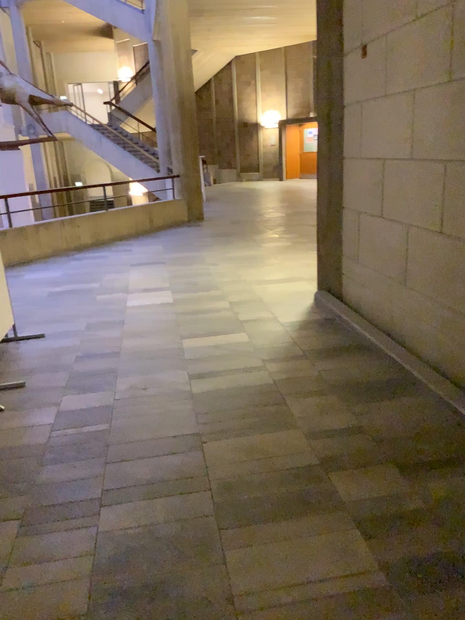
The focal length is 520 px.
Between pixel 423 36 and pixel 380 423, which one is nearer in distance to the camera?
pixel 380 423

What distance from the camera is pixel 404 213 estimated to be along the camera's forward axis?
3332 millimetres

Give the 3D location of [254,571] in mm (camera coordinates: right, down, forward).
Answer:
(76, 895, 1719)

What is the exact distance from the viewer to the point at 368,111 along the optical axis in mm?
3723

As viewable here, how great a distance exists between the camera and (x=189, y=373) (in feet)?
10.8

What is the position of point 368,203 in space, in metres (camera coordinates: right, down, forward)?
(1.02, -0.75, 3.86)

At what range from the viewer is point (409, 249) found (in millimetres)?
3318

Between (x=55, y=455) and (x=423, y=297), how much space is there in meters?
2.30

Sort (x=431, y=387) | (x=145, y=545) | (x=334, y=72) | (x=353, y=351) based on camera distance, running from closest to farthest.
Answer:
(x=145, y=545), (x=431, y=387), (x=353, y=351), (x=334, y=72)

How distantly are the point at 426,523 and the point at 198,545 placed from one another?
834 mm

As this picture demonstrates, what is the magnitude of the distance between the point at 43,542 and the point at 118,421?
874 millimetres

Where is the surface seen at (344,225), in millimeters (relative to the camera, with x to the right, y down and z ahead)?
(952, -660, 4367)

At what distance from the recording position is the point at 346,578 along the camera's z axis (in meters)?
1.67

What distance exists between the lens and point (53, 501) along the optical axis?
6.98ft

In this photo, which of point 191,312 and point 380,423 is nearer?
point 380,423

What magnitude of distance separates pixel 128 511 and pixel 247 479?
1.66 feet

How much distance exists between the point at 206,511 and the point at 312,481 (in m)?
0.46

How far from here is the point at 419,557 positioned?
1.74 meters

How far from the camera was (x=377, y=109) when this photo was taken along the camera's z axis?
3.56 m

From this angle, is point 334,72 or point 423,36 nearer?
point 423,36

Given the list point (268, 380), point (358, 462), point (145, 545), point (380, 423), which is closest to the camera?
point (145, 545)

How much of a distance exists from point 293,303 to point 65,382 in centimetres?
209

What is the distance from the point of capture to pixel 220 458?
2373mm
